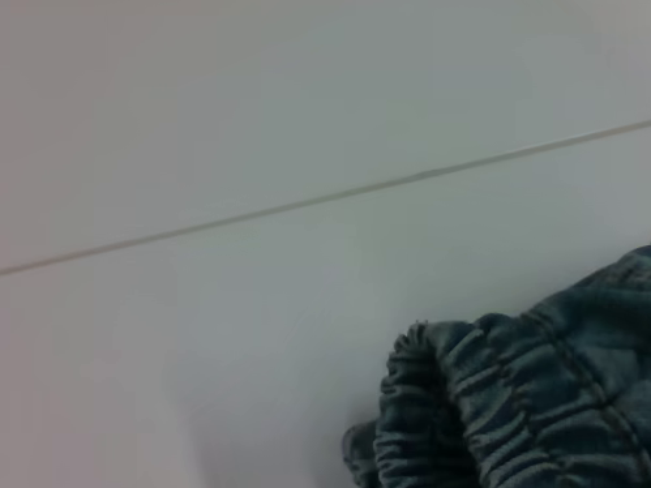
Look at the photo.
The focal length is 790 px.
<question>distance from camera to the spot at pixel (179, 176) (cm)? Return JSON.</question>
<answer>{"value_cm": 35.8}</answer>
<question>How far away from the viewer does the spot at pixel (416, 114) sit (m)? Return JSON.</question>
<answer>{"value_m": 0.393}</answer>
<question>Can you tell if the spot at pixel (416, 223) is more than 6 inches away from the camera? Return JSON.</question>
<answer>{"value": true}</answer>
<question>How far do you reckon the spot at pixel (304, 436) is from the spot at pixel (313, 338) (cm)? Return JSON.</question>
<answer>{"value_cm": 3.9}</answer>
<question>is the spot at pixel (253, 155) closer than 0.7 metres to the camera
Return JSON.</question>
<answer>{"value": true}</answer>
